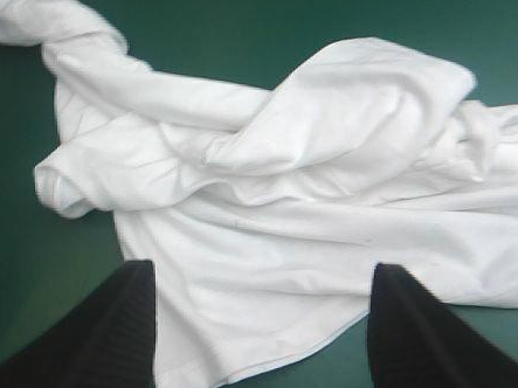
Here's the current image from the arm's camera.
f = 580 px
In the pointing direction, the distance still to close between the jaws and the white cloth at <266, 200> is 29.0 cm.
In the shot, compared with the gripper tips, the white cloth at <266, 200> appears higher.
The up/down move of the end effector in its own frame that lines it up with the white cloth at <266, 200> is 11.6 cm down.
